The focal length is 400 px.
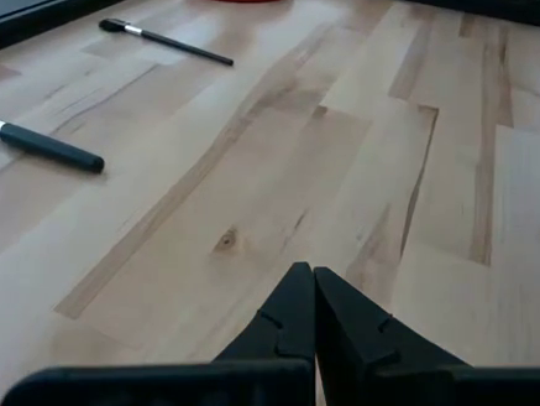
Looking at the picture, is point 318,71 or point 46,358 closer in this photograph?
point 46,358

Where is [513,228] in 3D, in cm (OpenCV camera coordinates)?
(13.8, 1.4, 22.2)

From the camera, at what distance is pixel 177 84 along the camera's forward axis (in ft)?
1.054

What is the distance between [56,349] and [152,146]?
13.9 cm

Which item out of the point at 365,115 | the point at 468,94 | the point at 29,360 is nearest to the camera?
the point at 29,360

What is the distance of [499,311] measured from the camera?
181mm

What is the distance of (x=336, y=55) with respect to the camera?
381mm

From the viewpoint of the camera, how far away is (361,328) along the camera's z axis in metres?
0.069

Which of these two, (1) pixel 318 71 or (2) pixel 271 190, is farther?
(1) pixel 318 71

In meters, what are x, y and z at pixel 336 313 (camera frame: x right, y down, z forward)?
(0.013, 0.021, 0.076)

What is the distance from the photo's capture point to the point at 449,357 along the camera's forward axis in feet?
0.197

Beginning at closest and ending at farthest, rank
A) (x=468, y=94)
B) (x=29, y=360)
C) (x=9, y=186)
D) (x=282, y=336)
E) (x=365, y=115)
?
(x=282, y=336), (x=29, y=360), (x=9, y=186), (x=365, y=115), (x=468, y=94)

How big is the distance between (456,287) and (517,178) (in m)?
0.112

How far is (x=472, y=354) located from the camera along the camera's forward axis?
16.4 centimetres

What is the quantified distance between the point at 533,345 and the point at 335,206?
0.375 ft

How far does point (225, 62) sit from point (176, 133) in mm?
114

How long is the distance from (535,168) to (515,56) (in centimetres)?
20.5

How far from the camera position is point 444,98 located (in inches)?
13.00

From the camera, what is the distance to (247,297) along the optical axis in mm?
180

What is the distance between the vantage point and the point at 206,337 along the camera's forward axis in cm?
16.4

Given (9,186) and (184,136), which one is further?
(184,136)

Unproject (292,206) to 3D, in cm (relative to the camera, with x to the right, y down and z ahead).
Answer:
(1.3, 0.2, 22.5)

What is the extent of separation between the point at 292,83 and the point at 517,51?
10.44 inches
